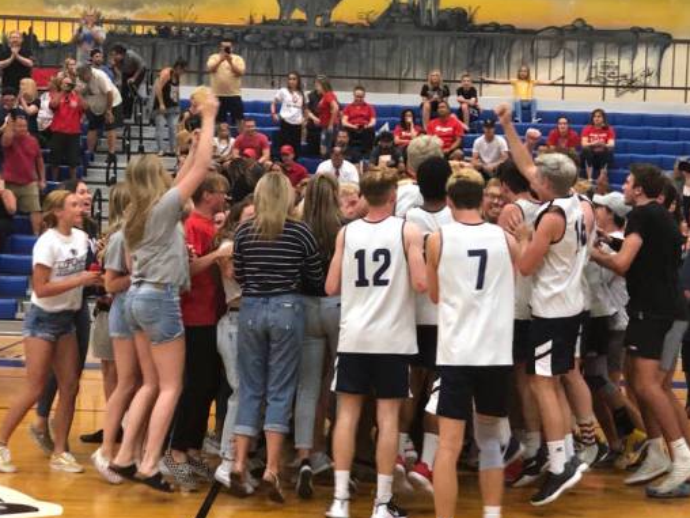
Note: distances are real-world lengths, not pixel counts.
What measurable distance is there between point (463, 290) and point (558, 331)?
3.35 ft

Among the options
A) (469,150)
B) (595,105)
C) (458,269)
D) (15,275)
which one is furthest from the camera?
(595,105)

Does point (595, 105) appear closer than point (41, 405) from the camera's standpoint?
No

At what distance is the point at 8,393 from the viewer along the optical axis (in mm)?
10021

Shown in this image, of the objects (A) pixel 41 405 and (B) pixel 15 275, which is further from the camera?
(B) pixel 15 275

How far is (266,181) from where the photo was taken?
6.70 meters

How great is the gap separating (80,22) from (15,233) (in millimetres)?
6596

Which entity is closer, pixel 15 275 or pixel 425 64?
pixel 15 275

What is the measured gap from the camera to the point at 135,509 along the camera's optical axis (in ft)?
21.9

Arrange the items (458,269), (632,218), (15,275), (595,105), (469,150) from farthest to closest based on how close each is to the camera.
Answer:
(595,105) → (469,150) → (15,275) → (632,218) → (458,269)

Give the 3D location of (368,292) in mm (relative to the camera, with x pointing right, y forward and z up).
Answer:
(122, 6300, -174)

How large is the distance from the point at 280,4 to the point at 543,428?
1950 cm

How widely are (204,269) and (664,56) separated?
62.3 feet

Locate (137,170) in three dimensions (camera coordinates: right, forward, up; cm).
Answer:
(-113, 678, 48)

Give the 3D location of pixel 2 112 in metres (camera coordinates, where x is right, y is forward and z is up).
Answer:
(-4.62, 16.82, 1.98)

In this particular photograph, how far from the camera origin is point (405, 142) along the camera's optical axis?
681 inches

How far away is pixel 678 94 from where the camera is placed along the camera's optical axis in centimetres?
2397

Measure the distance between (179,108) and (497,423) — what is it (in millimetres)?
15045

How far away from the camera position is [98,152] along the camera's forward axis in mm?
19602

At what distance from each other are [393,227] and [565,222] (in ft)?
3.10

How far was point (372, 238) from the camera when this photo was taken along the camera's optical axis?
6.29 m

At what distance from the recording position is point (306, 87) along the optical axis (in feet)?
77.2

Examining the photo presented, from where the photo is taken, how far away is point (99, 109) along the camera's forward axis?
60.6 feet
